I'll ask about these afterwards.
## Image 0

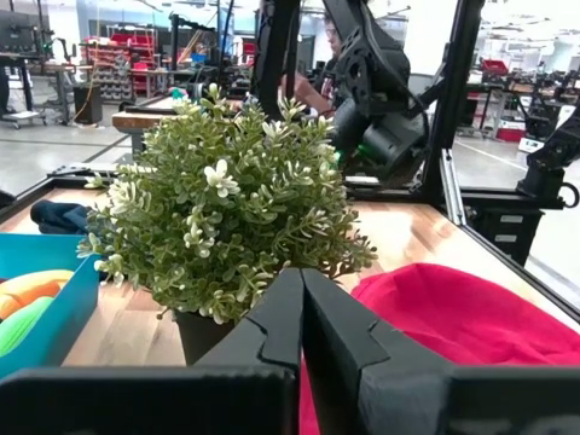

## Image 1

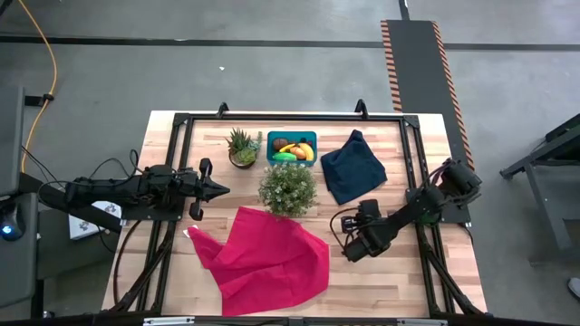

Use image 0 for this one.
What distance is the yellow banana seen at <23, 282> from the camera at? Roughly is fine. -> Measured from the camera, the yellow banana seen at <23, 282> is 14 inches away.
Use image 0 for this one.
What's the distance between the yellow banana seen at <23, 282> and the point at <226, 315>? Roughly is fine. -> The distance of the yellow banana seen at <23, 282> from the point at <226, 315> is about 10 inches.
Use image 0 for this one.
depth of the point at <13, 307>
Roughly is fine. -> The depth of the point at <13, 307> is 13 inches.
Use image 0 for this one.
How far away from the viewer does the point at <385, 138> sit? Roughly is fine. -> The point at <385, 138> appears at a camera distance of 20 inches.
